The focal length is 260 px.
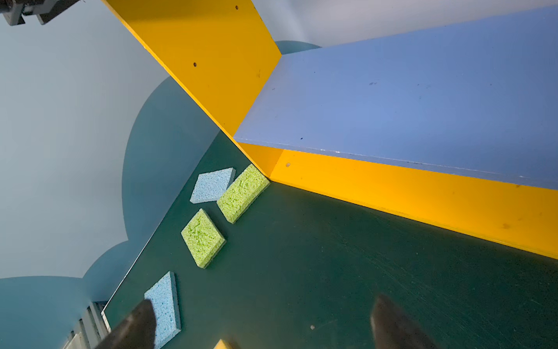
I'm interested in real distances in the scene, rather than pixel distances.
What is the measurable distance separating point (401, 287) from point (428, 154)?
17.5cm

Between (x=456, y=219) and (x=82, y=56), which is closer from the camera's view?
(x=456, y=219)

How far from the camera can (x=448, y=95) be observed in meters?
0.299

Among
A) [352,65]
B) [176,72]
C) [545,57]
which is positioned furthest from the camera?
[352,65]

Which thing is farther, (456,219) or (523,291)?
(456,219)

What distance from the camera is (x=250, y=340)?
16.59 inches

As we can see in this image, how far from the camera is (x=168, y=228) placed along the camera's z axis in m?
0.675

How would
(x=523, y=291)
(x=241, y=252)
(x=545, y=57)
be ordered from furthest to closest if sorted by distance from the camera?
(x=241, y=252), (x=523, y=291), (x=545, y=57)

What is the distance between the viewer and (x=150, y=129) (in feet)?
2.288

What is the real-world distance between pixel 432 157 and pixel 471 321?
0.179 m

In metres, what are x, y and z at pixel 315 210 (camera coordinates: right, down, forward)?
(0.063, 0.058, 0.482)

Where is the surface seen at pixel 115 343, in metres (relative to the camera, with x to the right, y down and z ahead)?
(-0.047, 0.045, 0.073)

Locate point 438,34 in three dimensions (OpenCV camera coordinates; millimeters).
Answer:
(204, -170, 350)

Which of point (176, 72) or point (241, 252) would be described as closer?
point (176, 72)

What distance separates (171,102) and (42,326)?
620 millimetres

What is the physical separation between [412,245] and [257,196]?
0.298 m

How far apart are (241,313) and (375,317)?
1.328 feet

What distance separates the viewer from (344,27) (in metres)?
0.513

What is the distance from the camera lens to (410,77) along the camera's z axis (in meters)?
0.337

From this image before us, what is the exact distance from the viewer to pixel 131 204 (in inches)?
27.77

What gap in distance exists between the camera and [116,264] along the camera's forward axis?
28.06 inches

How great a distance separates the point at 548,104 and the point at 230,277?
47.7 centimetres

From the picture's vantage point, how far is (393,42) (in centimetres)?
38.4
